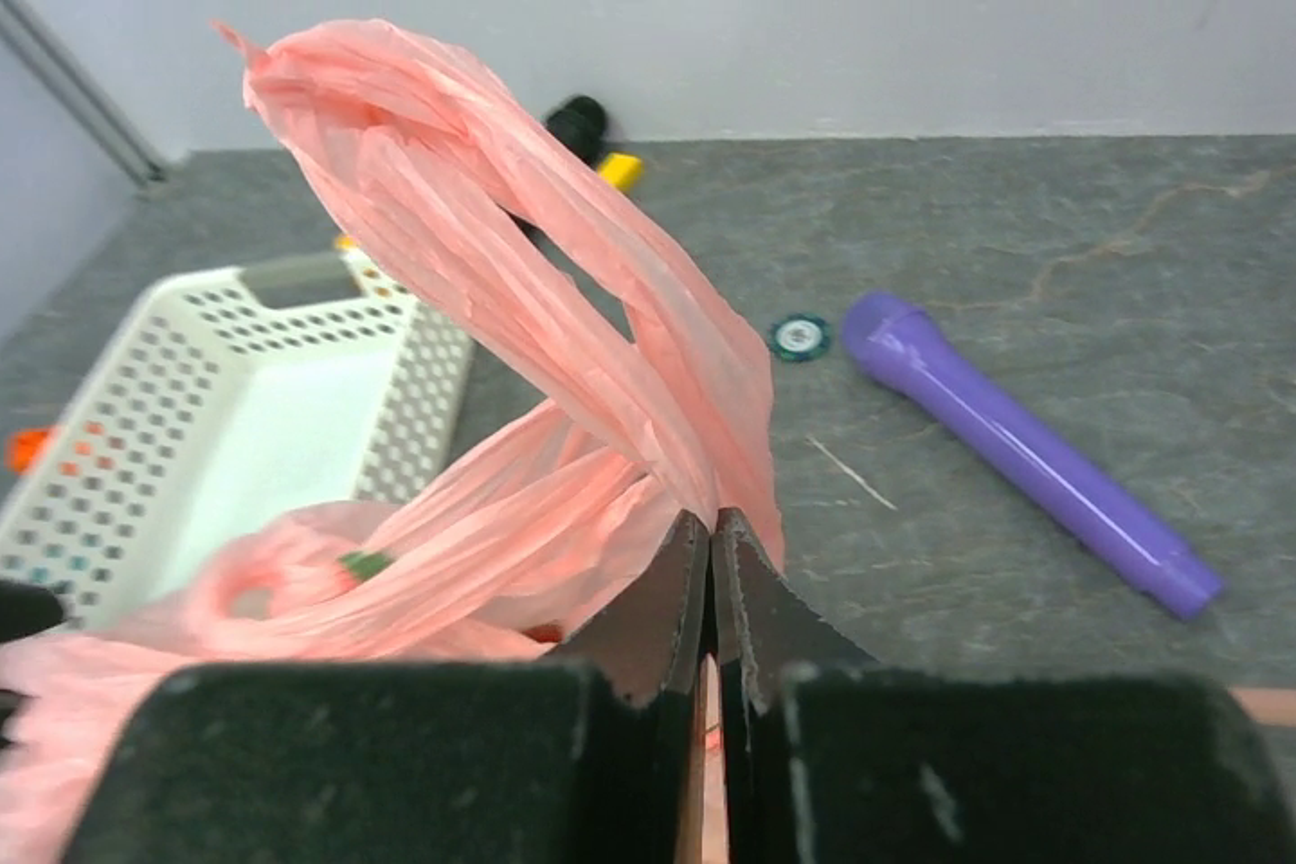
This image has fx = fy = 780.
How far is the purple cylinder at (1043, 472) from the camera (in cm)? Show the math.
Real size: about 22.9 cm
Edge pixels: (853, 305), (1199, 610)
Apparent size = sqrt((1199 - 853)^2 + (610 - 305)^2) = 461 px
Distance = focal length * real size / apparent size = 780 * 22.9 / 461 = 38.7 cm
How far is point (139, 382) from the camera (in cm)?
49.4
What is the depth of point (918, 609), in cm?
37.9
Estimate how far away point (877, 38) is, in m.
0.55
